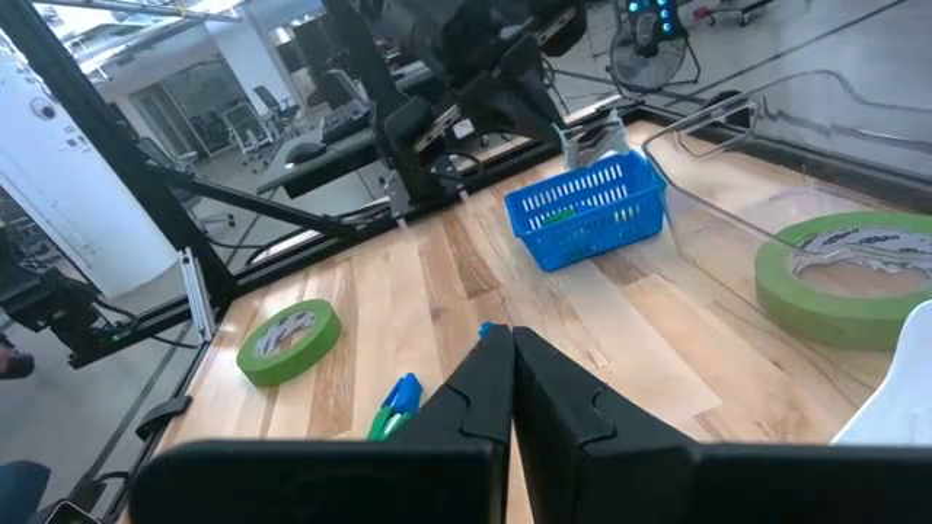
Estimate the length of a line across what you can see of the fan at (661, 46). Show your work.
Actual span ≈ 60.0 cm
Opposite edges: (610, 46), (690, 46)
Apparent span = 690 − 610 = 80 px
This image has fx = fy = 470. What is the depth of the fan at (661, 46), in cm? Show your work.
Distance from the camera = focal length × actual span / apparent span = 470 × 60.0 / 80 = 352.5 cm
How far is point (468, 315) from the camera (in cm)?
47.7
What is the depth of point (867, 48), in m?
2.703
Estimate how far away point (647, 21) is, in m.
3.374
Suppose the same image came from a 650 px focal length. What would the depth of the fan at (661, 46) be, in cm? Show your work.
Distance from the camera = focal length × actual span / apparent span = 650 × 60.0 / 80 = 487.5 cm
